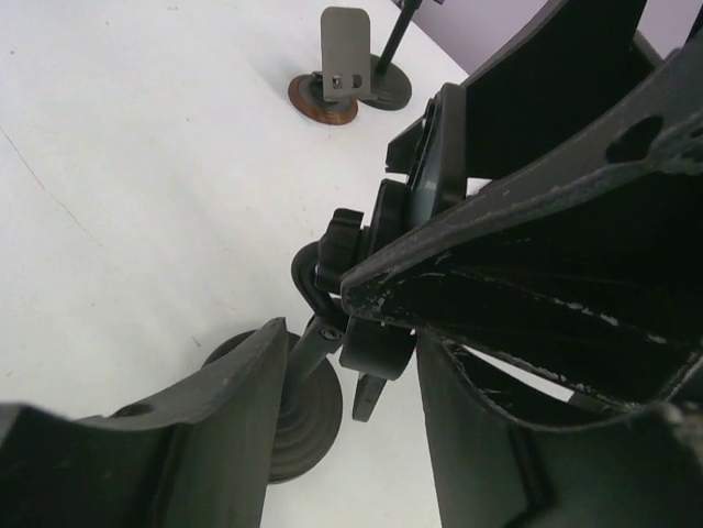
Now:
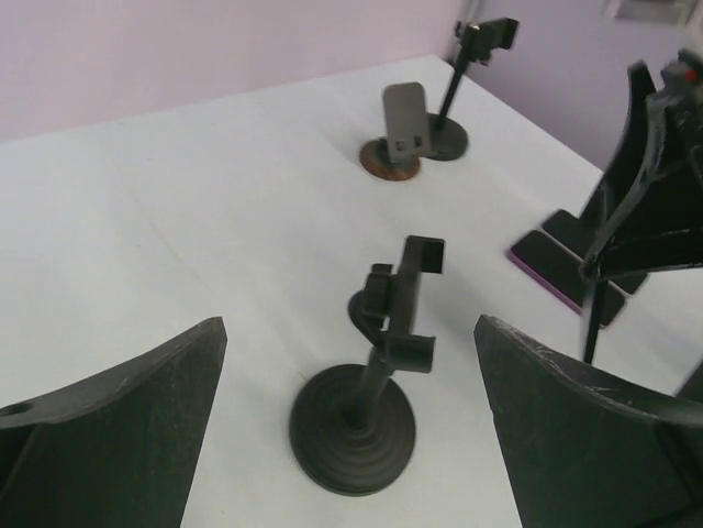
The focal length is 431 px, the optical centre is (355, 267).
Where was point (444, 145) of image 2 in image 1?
[385, 92]
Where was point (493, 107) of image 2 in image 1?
[439, 60]
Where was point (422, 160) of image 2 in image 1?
[359, 104]
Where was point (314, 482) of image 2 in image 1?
hidden
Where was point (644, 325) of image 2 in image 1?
hidden
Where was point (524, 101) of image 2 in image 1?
[470, 60]
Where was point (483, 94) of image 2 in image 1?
[430, 44]
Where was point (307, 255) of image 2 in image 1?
[215, 198]
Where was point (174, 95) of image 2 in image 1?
out of view
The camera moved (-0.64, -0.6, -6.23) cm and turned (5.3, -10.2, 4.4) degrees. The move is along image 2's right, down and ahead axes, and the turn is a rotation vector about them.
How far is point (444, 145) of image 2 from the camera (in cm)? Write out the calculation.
In image 1: (385, 92)
Lens distortion: small
Corrected for the turn = (385, 92) rotated by (-5.3, 10.2, -4.4) degrees = (449, 128)
Shift in y = 128 - 145 = -17 px
Pixels from centre = 128 - 267 = -139 px
Depth = (focal length × move down - pixels from centre × move ahead) / shift = (431 × (-0.6) - (-139) × (-6.23)) / (-17) = (-258.6 - 865.97) / (-17) = -1124.57 / (-17) = 66.2 cm
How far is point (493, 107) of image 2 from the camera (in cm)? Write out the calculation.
In image 1: (439, 60)
Lens distortion: small
Corrected for the turn = (439, 60) rotated by (-5.3, 10.2, -4.4) degrees = (502, 90)
Shift in y = 90 - 107 = -17 px
Pixels from centre = 90 - 267 = -177 px
Depth = (focal length × move down - pixels from centre × move ahead) / shift = (431 × (-0.6) - (-177) × (-6.23)) / (-17) = (-258.6 - 1102.71) / (-17) = -1361.31 / (-17) = 80.1 cm
